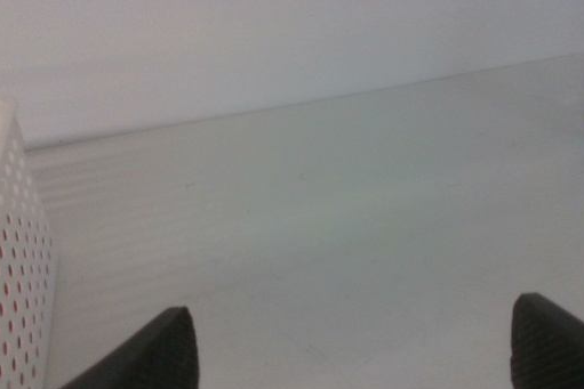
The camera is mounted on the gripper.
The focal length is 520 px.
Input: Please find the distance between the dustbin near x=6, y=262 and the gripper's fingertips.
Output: My estimate: 28.7 centimeters.
